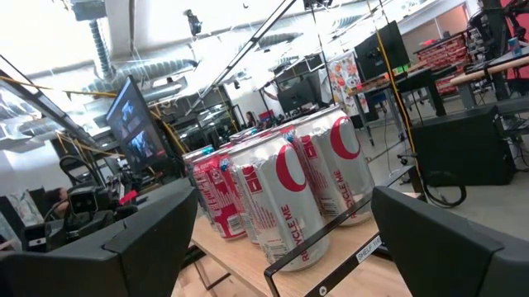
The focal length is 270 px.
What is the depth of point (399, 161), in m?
3.219
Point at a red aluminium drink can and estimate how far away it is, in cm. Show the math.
Pixel: (212, 184)
Edge pixels: (203, 157), (231, 238)
Size in pixels = sqrt((231 - 203)**2 + (238 - 157)**2) = 86 px
Real size ~ 11.8 cm
Distance from the camera = focal length * real size / size in pixels = 270 * 11.8 / 86 = 37.0 cm
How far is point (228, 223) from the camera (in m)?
0.365
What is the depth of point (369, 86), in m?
3.169
